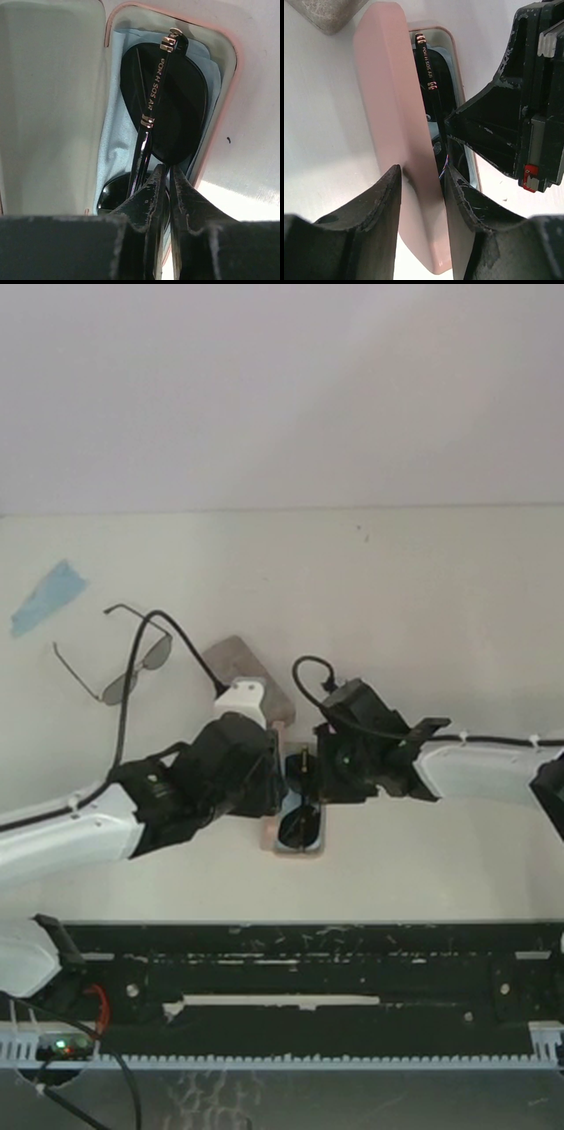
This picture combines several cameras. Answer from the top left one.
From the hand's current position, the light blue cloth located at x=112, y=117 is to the left.
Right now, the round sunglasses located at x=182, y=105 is 4 cm from the gripper tips.
